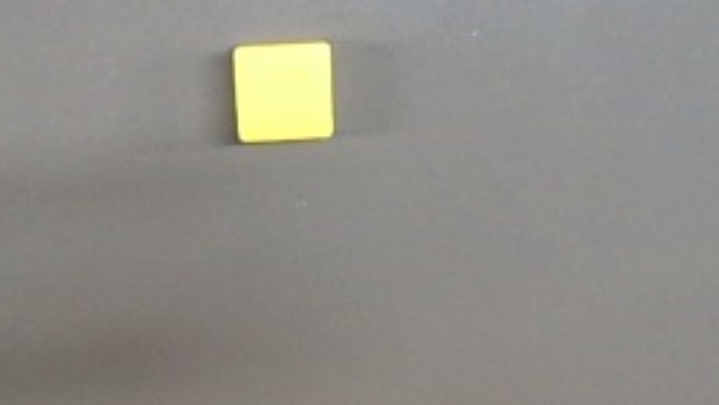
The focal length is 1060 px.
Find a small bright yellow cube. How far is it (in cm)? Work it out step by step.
Location: (280, 75)
Endpoints: (235, 95), (333, 90)
Apparent size = √((333 − 235)² + (95 − 90)²) = 98 px
Real size ≈ 5.3 cm
Depth = focal length × real size ÷ apparent size = 1060 × 5.3 ÷ 98 = 57.3 cm
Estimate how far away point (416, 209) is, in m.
0.612
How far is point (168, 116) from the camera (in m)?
0.603
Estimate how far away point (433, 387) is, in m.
0.638
